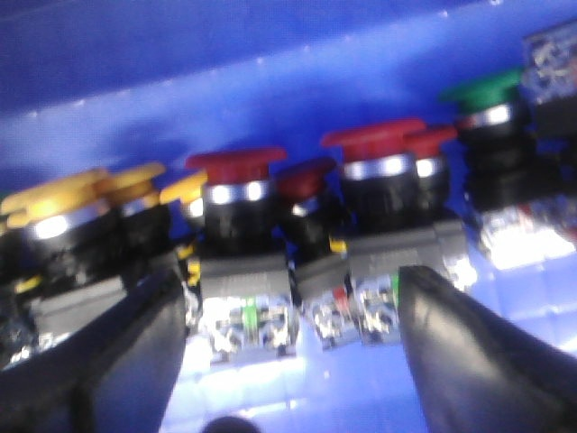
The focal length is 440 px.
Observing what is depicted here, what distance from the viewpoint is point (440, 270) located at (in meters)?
0.15

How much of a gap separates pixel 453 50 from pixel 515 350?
16.0 centimetres

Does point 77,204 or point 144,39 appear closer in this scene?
point 77,204

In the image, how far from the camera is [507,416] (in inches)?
2.76

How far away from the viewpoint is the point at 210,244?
6.73 inches

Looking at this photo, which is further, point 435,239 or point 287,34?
point 287,34

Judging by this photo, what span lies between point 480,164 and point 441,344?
0.11m

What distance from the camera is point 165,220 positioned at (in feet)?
0.64

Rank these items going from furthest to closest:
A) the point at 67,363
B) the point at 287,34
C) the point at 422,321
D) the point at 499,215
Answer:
the point at 287,34 → the point at 499,215 → the point at 422,321 → the point at 67,363

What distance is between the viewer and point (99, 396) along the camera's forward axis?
2.78 inches

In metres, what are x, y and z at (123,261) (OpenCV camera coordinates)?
(-0.064, 0.025, 0.172)

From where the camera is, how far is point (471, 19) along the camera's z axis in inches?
7.76

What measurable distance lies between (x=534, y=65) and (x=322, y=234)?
0.10 m

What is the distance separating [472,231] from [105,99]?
176 mm

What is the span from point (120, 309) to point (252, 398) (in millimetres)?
157

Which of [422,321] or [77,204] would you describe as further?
[77,204]

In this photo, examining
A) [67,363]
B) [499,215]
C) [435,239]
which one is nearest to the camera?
[67,363]

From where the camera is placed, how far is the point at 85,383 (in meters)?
0.07

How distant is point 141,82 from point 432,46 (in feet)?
0.44

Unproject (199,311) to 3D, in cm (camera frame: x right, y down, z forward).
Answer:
(-4.0, 5.1, 19.6)

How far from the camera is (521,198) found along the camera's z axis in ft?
0.58

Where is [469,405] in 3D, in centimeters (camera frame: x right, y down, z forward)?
(3.3, 3.8, 8.1)

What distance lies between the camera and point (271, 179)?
0.17 m
